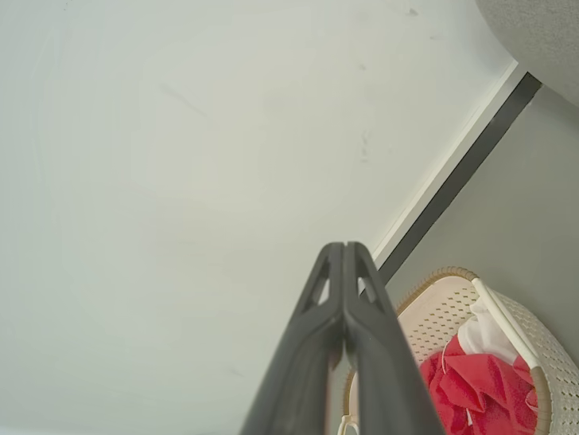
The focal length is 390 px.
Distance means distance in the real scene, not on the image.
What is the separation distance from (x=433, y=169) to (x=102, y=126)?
19.19 inches

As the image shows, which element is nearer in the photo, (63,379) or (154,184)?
(154,184)

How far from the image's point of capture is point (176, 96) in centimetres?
54.3

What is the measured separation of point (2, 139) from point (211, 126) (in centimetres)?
26.6

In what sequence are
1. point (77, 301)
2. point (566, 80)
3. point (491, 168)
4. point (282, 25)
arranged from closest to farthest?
point (566, 80), point (282, 25), point (491, 168), point (77, 301)

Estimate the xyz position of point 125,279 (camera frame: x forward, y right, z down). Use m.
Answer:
(0.703, -0.277, 0.106)

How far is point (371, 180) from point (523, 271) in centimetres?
27.4

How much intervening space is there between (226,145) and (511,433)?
0.53 meters

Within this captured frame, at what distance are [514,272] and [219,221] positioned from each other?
0.46 m

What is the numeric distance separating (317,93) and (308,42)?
0.216 feet

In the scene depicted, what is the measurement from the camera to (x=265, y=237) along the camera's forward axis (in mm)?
673

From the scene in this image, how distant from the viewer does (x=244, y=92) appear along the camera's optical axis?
0.54m

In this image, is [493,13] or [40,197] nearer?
[493,13]

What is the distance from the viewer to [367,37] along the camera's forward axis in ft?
1.68

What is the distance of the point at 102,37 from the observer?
50.4 cm

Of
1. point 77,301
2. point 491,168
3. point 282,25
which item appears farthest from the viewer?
point 77,301

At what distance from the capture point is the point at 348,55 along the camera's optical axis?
52.3 cm

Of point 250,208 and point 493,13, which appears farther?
point 250,208

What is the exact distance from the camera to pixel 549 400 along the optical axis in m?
0.28

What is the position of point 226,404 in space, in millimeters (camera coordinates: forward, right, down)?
(928, -152, 447)

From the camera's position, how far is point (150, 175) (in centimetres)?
60.3

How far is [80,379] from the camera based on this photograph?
83.1 cm

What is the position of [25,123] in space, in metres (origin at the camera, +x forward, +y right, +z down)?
(0.551, -0.334, -0.119)
